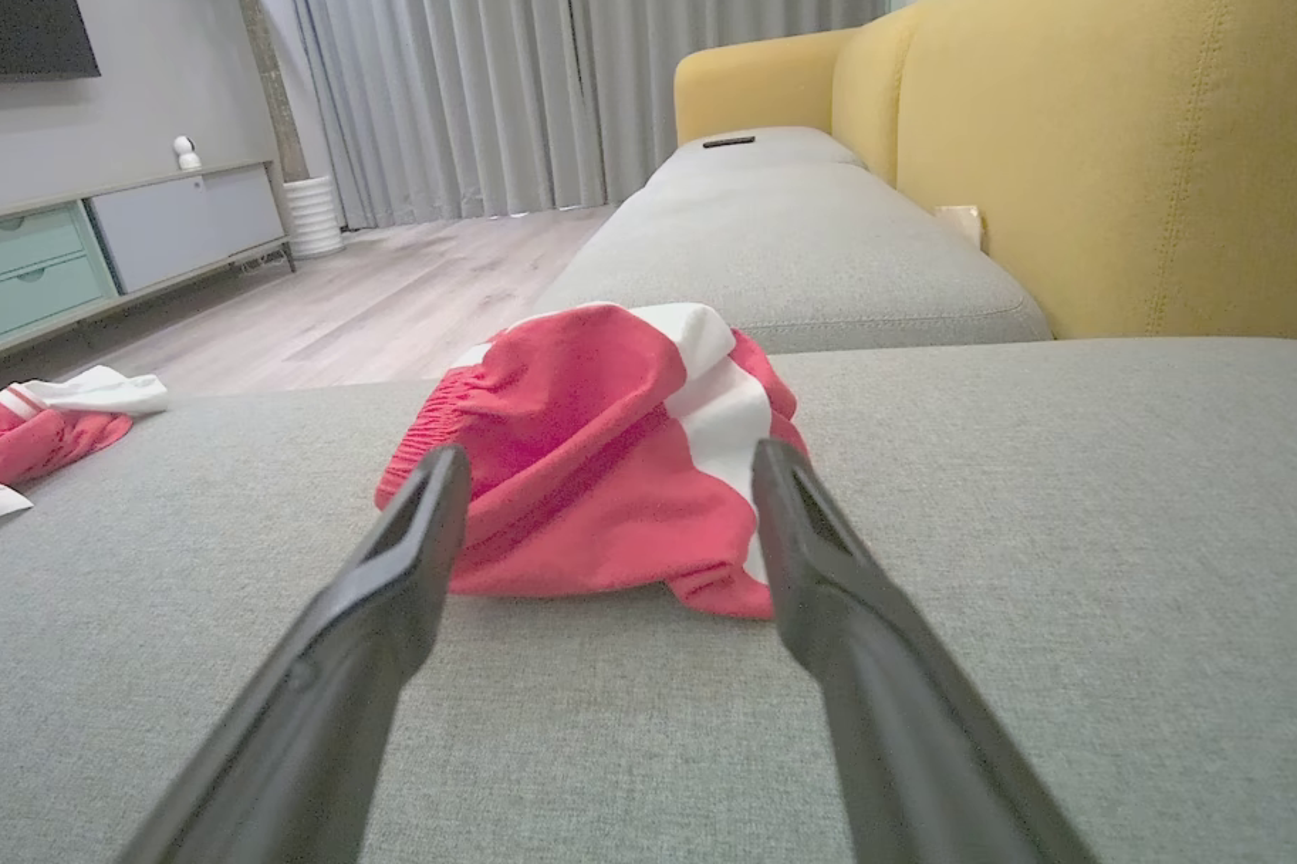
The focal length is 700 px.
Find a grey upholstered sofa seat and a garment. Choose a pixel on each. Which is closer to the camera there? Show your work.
Grey upholstered sofa seat: at (1184, 520), depth ≈ 27.3 cm
Garment: at (608, 414), depth ≈ 24.7 cm
Compare the depths: 24.7 < 27.3
Closer: garment
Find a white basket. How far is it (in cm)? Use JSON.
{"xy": [306, 193], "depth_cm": 339.0}
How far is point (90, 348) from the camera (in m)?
2.39
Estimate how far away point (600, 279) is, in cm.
84.3
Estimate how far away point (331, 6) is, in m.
3.79
